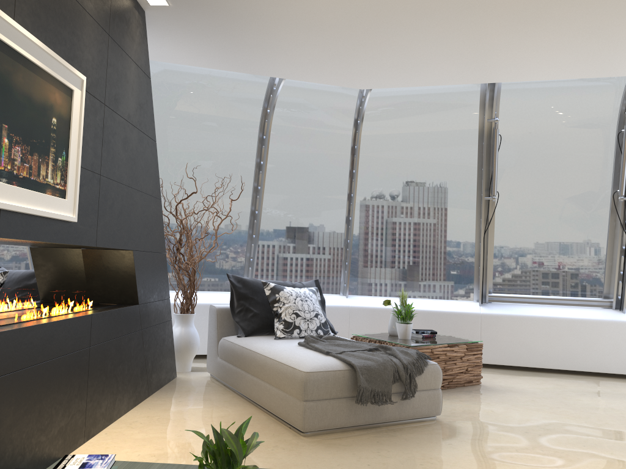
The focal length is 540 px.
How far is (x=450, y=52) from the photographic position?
4.48 m

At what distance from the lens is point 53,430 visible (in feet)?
9.24

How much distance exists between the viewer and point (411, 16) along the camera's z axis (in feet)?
12.7

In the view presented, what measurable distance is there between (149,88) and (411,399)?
2992 millimetres

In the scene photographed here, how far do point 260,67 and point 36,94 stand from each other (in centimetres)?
272

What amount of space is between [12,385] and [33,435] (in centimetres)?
36

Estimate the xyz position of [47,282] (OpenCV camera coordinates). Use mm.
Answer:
(-1678, 303, 3425)

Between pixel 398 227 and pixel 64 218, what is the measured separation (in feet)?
15.3

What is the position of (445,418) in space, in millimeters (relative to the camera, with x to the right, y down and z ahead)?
(986, 1368, 4037)

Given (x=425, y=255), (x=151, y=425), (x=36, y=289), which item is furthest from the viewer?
(x=425, y=255)

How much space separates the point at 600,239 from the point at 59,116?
229 inches

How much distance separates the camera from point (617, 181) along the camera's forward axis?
19.8 ft

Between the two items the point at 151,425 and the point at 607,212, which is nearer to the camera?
the point at 151,425

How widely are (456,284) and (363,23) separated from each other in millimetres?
3820

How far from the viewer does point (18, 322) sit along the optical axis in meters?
2.65

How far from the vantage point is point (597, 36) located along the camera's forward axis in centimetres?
409

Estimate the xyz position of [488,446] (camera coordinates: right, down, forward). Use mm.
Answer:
(1100, 1334, 3404)

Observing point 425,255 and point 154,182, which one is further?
point 425,255

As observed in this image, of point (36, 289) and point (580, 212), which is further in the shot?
point (580, 212)

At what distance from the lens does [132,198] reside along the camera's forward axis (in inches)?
150

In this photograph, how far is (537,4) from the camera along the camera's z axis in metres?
3.64

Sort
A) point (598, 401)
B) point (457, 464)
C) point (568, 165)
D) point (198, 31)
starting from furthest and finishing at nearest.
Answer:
point (568, 165) → point (598, 401) → point (198, 31) → point (457, 464)

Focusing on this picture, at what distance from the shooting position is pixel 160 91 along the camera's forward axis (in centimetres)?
590
